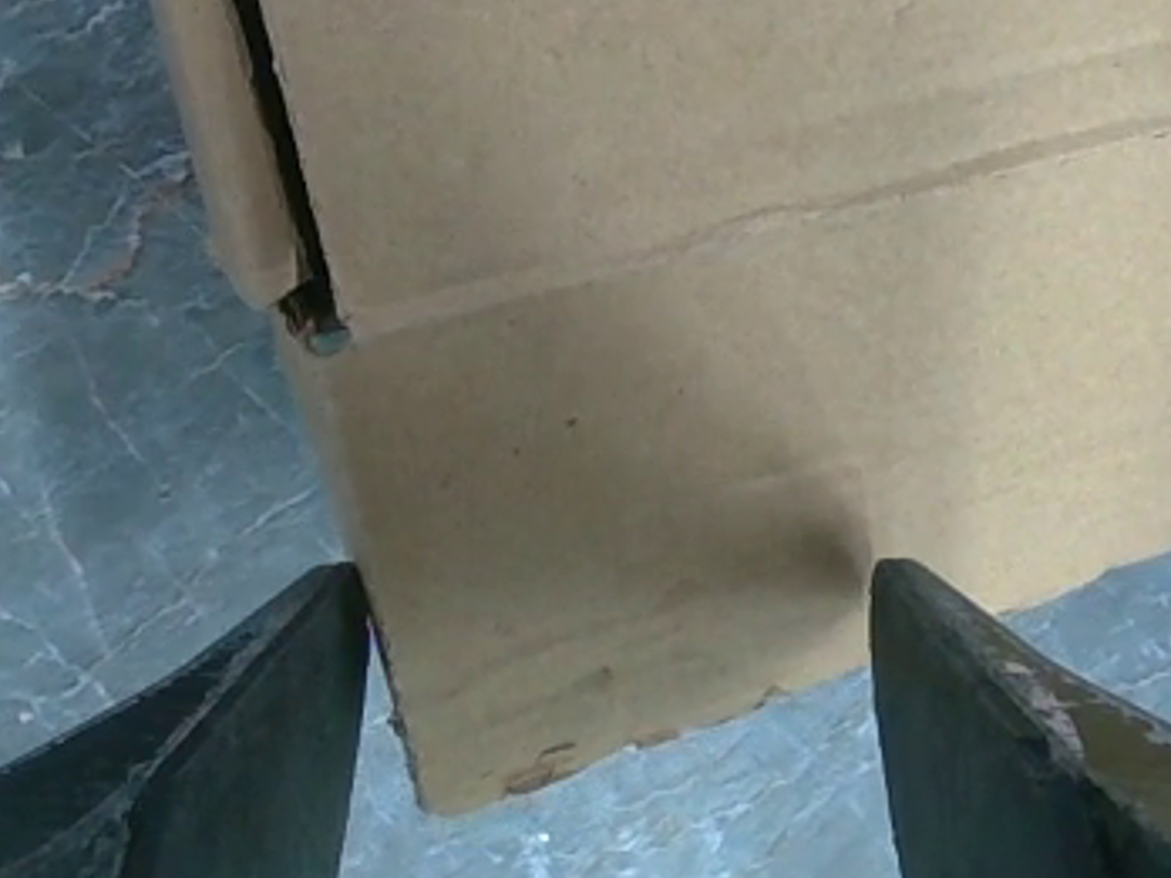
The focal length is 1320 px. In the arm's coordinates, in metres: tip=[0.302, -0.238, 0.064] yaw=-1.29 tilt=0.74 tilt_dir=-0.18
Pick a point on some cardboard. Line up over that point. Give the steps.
Cardboard: pixel (980, 95)
Going straight down, the gripper lands at: (602, 591)
Error right in the picture ~ 0.035 m
Error up in the picture ~ 0.054 m
Picture right, in the arm's axes = (cos(yaw), sin(yaw)) = (cos(-1.29), sin(-1.29)) = (0.277, -0.961)
Picture up, in the arm's axes = (-sin(yaw), cos(yaw)) = (0.961, 0.277)
Move = error right * picture right + error up * picture up = 0.035 * (0.277, -0.961) + 0.054 * (0.961, 0.277) = (0.062, -0.019) m
Goal = tip + move = (0.302, -0.238) + (0.062, -0.019) = (0.364, -0.257) m
Distance to move = sqrt(0.062**2 + (-0.019)**2) = 0.065 m
Lined up already (within 0.02 m)? 0.065 >= 0.02, so no
